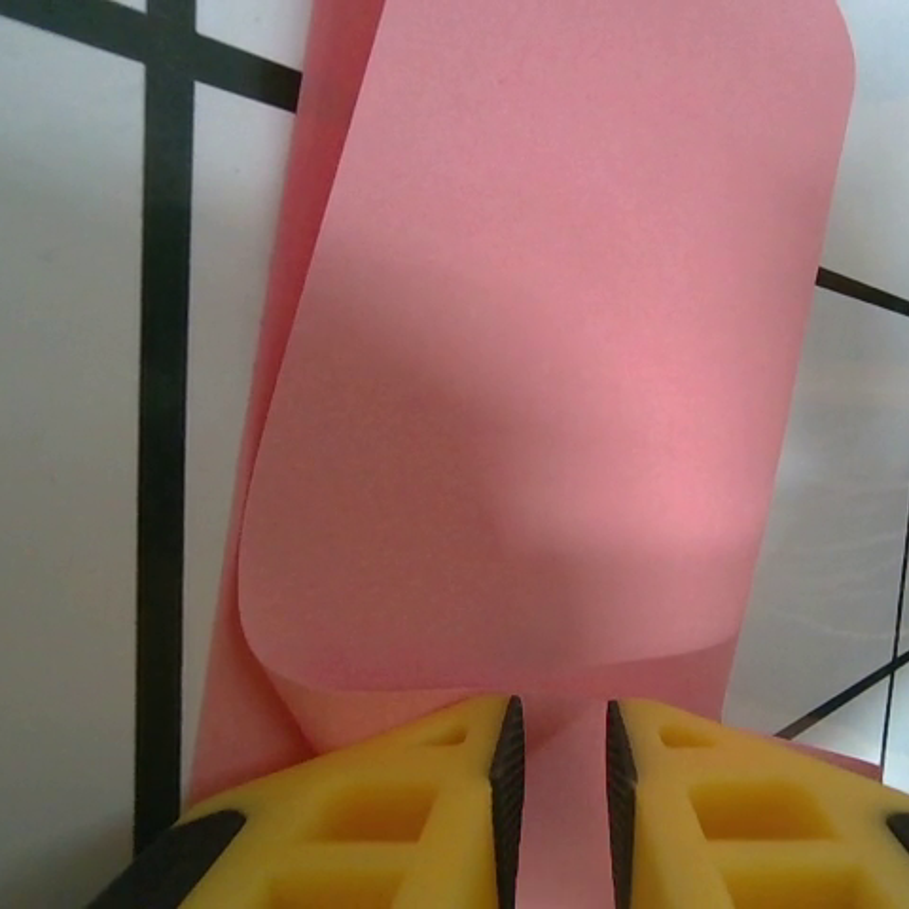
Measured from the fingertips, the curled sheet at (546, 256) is 6.0 cm away.
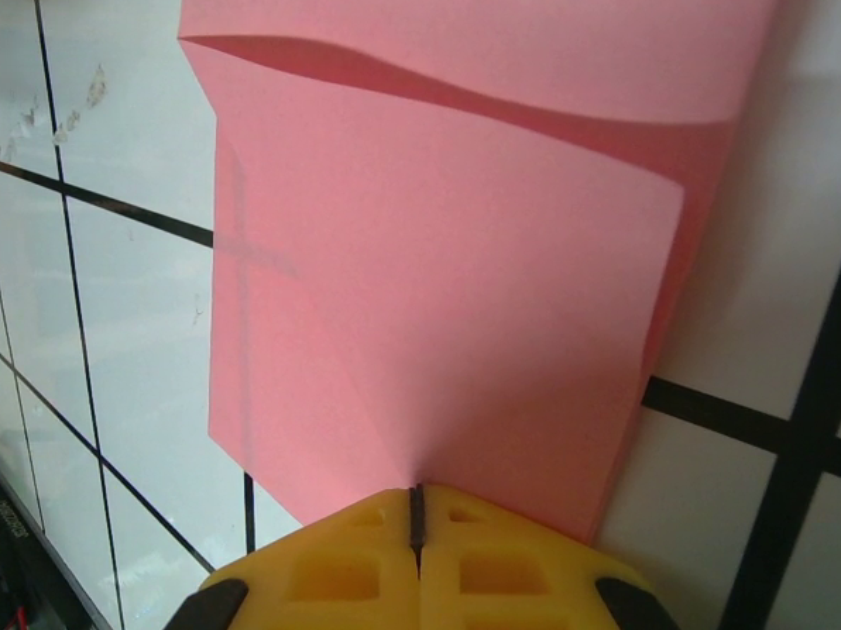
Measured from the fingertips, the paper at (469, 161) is 5.8 cm away.
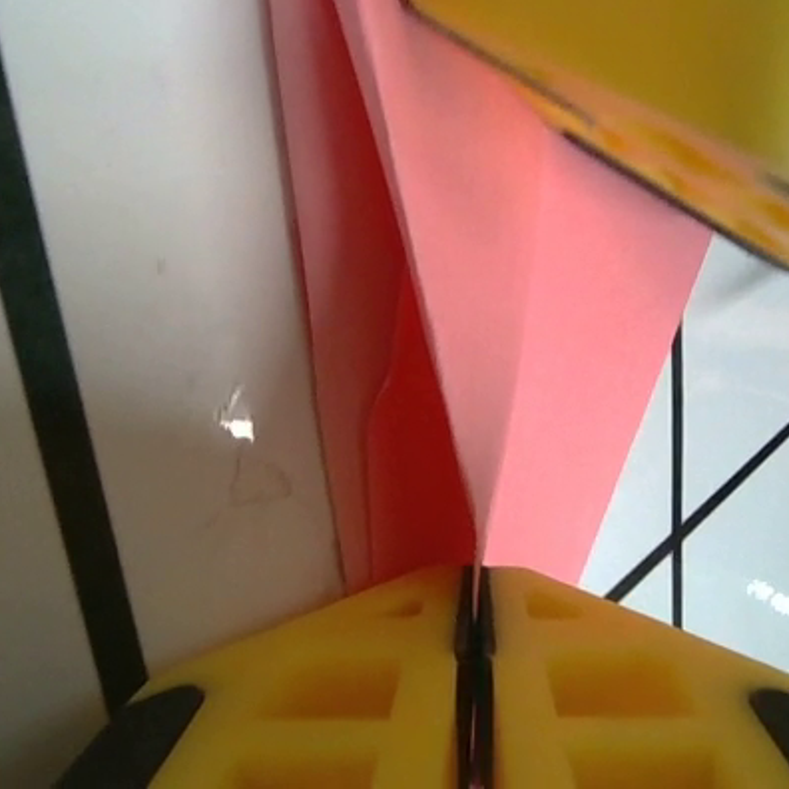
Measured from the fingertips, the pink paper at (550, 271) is 4.3 cm away.
